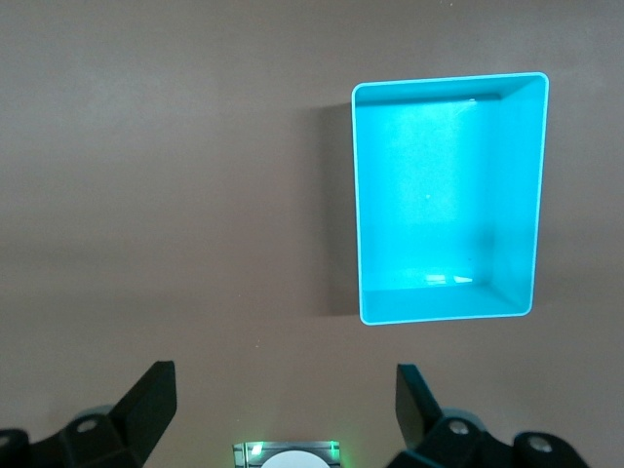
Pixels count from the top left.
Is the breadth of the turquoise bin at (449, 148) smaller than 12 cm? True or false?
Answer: false
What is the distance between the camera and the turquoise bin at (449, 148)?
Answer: 57.4 cm
